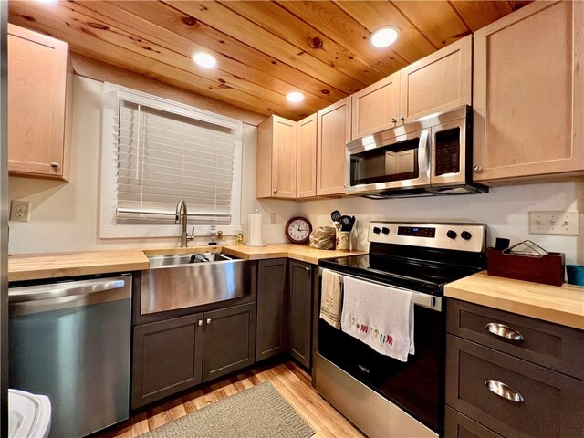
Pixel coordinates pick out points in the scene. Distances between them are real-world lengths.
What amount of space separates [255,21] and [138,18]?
662mm

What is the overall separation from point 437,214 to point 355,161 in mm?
686

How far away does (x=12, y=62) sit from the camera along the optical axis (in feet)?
4.16

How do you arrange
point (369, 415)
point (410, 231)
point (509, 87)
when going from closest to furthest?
1. point (509, 87)
2. point (369, 415)
3. point (410, 231)

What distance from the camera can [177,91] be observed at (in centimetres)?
207

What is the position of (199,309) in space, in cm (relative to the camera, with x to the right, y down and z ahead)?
(-63, 62, 163)

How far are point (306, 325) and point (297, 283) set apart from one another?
31 cm

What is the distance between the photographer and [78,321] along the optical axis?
3.96 ft

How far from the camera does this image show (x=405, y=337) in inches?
44.3

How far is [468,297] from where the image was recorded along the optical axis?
96 centimetres

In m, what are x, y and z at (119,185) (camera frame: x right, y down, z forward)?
(-1.35, -0.26, 1.86)

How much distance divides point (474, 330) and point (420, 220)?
938mm

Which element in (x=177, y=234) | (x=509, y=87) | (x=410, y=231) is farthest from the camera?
(x=177, y=234)

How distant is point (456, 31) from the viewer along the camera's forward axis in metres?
1.36

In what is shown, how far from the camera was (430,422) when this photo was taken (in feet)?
3.53

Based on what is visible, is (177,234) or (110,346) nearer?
(110,346)

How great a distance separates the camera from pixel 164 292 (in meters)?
1.48

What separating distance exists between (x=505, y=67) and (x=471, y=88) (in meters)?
0.14

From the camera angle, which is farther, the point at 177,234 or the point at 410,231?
the point at 177,234

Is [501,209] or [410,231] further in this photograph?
[410,231]

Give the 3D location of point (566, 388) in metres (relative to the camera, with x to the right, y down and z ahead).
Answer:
(0.87, 0.54, 0.76)

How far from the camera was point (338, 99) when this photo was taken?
2.22 m

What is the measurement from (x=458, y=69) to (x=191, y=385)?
97.9 inches
